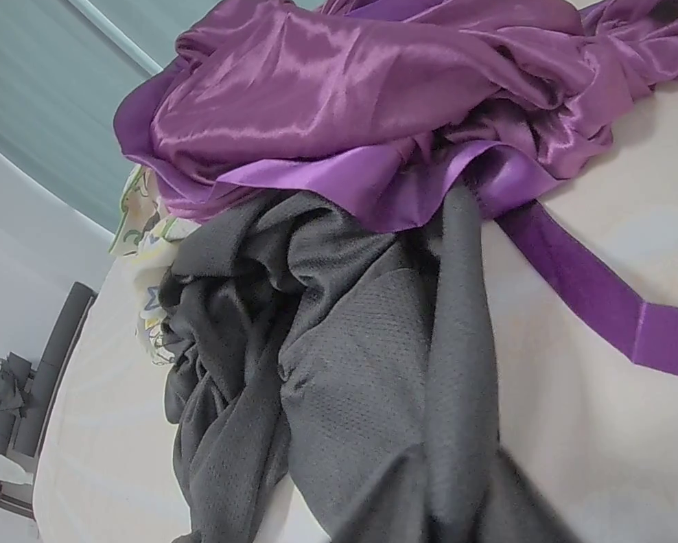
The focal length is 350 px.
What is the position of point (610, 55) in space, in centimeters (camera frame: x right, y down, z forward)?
(8.2, -7.0, 7.9)

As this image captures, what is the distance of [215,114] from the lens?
5.61 inches

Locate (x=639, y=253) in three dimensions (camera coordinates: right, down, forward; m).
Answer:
(0.084, -0.005, 0.076)

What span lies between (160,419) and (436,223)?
28.6cm

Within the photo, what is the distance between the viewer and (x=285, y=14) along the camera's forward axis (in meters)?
0.131

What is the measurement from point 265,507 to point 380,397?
3.75 inches

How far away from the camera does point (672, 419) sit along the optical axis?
54 millimetres

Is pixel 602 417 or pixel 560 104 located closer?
pixel 602 417

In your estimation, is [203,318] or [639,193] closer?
[639,193]

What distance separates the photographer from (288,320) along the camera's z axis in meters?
0.167

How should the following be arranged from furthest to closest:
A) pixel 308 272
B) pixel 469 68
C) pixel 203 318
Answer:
pixel 203 318, pixel 308 272, pixel 469 68

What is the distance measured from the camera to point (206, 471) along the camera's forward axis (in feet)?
0.463

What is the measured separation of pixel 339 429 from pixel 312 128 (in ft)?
0.313

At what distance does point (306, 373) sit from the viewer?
5.01 inches

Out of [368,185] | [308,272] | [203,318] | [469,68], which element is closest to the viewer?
[469,68]

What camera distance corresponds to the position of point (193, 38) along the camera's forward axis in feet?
0.621

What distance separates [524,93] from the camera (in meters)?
0.093

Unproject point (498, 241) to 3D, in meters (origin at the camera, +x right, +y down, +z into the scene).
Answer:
(0.056, -0.011, 0.118)

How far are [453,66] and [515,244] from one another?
0.205ft

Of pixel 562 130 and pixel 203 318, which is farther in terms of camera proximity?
pixel 203 318

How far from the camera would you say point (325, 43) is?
115 millimetres

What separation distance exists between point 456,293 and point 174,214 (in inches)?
6.02

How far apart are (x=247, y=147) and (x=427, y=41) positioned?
7.5 cm
